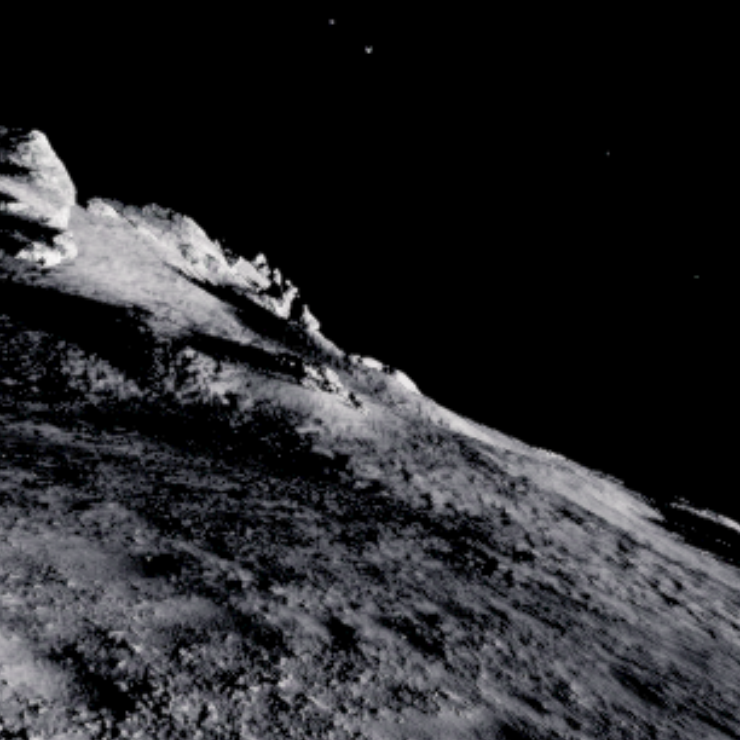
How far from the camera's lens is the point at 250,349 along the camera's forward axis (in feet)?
158

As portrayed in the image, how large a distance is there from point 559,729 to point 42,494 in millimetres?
6885

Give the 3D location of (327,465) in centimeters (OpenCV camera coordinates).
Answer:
(-136, 353, 2778)

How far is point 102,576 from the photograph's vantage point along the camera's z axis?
23.1 feet

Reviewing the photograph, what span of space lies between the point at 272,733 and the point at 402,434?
128 feet

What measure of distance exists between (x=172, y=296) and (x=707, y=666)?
6458 centimetres

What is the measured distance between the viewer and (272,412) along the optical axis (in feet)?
122

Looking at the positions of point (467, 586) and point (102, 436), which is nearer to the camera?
point (467, 586)

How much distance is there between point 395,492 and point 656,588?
889 cm

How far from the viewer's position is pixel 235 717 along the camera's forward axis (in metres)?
4.83

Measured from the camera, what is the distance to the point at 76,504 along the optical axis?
32.9 ft

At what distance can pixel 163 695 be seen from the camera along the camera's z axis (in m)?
4.85

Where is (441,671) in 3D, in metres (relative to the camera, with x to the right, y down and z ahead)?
(0.71, 2.90, 7.22)

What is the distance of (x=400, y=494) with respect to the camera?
1002 inches

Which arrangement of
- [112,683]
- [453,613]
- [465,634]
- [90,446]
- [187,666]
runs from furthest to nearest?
[90,446], [453,613], [465,634], [187,666], [112,683]

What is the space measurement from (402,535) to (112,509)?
297 inches

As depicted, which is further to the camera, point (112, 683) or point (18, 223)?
point (18, 223)

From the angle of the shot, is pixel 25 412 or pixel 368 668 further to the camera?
pixel 25 412

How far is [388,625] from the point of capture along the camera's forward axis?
8.36 meters

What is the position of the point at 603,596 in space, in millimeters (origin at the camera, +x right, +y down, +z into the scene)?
(5165, 5005, 16279)

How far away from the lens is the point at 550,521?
31.8m

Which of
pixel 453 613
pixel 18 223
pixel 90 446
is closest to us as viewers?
pixel 453 613

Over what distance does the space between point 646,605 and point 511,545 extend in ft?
14.2
